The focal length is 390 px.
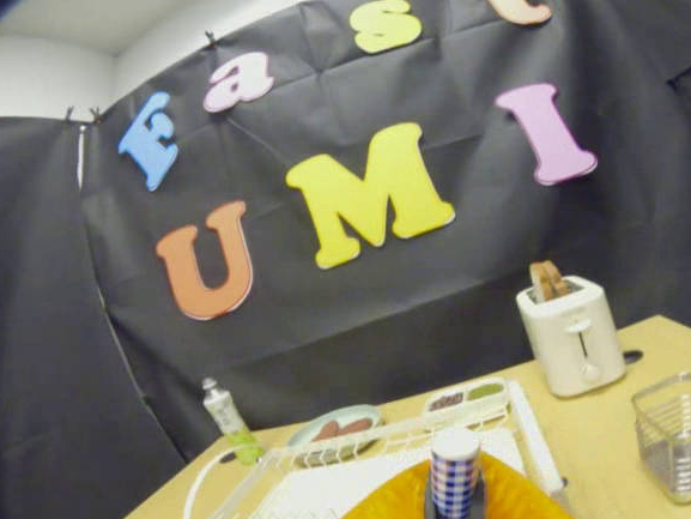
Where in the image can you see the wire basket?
(686, 436)

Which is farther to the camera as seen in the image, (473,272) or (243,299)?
(243,299)

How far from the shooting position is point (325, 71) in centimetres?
95.5

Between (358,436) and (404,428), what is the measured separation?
0.067 metres

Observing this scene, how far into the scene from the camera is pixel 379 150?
35.72 inches

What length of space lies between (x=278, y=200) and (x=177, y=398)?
2.280 ft

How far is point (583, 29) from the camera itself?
751 millimetres

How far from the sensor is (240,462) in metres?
0.705

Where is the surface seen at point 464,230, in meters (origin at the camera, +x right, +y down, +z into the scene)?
(0.263, -0.078, 0.843)

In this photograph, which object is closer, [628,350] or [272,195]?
[628,350]

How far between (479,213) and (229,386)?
0.818 meters

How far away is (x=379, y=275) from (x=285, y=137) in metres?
0.484

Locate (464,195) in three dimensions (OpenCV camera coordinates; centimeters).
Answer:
(26.4, -17.2, 84.9)

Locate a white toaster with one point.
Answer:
[571,336]

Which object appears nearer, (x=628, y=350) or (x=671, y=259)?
(x=628, y=350)

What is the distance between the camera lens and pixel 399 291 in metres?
0.870

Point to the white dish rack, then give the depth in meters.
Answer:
(301,488), 0.469 meters

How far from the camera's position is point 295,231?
3.094 ft

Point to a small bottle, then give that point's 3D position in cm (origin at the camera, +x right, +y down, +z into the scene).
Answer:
(229,421), at (-25.1, 34.6, 67.9)

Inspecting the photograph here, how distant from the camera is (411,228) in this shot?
876 millimetres

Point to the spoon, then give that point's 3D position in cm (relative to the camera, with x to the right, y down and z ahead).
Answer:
[454,488], at (2.7, 7.4, 8.8)

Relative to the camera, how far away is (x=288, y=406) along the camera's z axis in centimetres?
93.4
